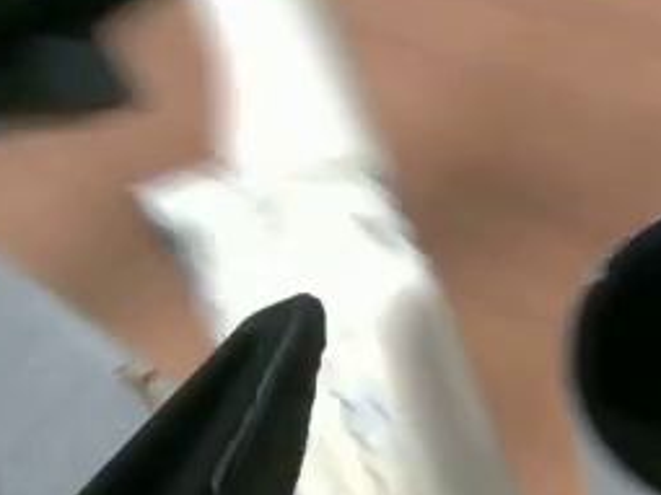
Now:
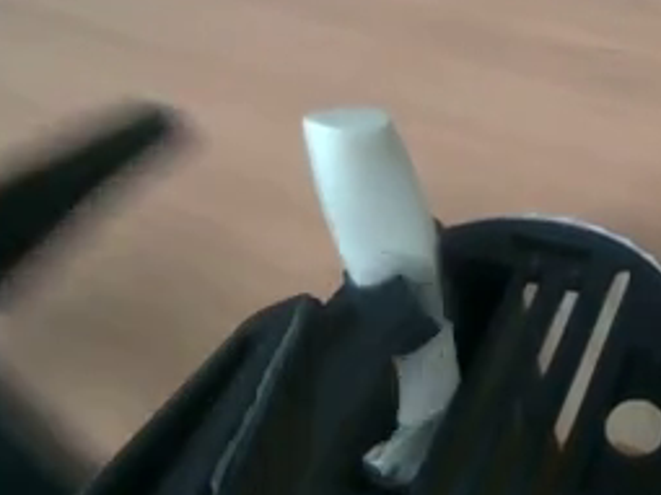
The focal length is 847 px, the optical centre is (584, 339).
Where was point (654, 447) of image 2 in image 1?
out of view
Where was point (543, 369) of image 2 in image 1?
out of view
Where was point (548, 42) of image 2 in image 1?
out of view
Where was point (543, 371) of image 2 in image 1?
out of view
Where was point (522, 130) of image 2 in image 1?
out of view
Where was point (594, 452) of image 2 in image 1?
out of view
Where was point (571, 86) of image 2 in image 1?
out of view
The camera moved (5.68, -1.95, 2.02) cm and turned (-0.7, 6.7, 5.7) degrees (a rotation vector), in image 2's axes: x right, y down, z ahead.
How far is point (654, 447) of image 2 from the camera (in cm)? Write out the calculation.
Match in image 1: out of view, so can't triangulate
Depth by eye ≈ 26.1 cm
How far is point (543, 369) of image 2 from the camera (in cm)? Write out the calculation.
Match in image 1: out of view, so can't triangulate
Depth by eye ≈ 28.1 cm
